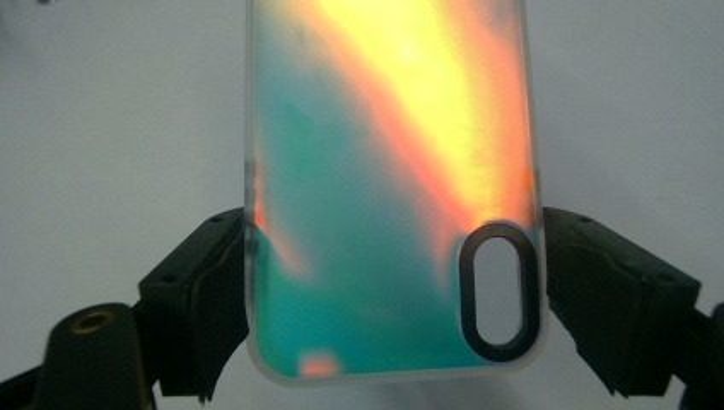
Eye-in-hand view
the spot at (362, 50) distance to camera	83 millimeters
the case at (385, 171) distance to camera	80 millimeters
the spot at (105, 226) distance to camera	184 millimeters
